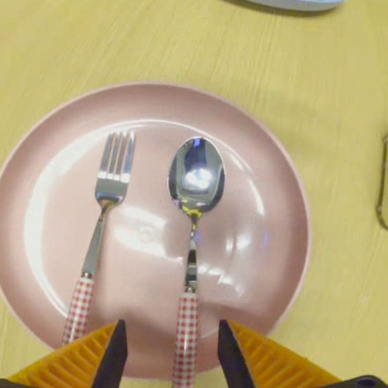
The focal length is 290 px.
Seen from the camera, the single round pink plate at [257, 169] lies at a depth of 6.9 inches.
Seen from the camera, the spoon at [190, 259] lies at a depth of 6.5 inches.
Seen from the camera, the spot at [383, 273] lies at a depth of 7.0 inches.
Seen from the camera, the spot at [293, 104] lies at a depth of 8.0 inches.
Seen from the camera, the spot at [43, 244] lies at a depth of 6.4 inches.
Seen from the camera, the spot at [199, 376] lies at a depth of 6.2 inches.
